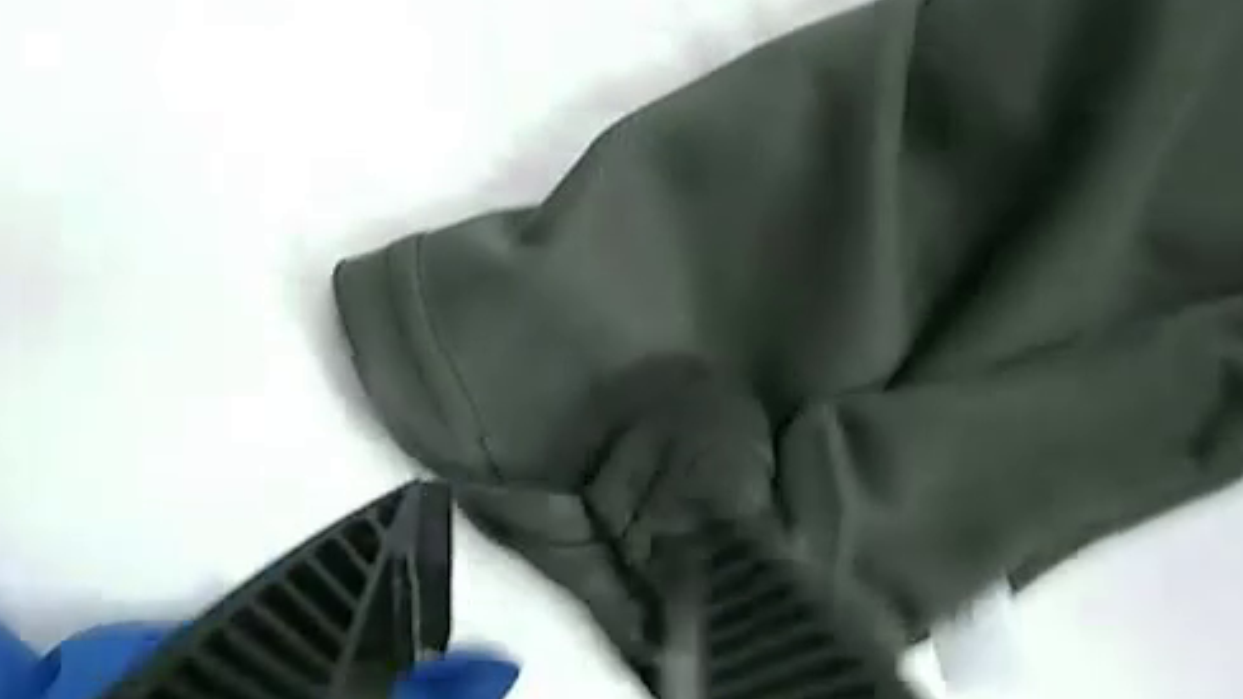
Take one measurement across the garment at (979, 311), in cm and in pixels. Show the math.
True size ≈ 11.2 cm
Edge pixels: (816, 24), (1105, 532)
Apparent size = sqrt((1105 - 816)^2 + (532 - 24)^2) = 584 px
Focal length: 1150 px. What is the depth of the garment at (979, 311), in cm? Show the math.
Distance = focal length * true size / apparent size = 1150 * 11.2 / 584 = 22.1 cm
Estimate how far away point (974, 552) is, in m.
0.216
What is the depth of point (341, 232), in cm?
21.7
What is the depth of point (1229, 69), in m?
0.197
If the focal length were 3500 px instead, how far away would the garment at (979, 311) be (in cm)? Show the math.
Distance = focal length * true size / apparent size = 3500 * 11.2 / 584 = 67.1 cm
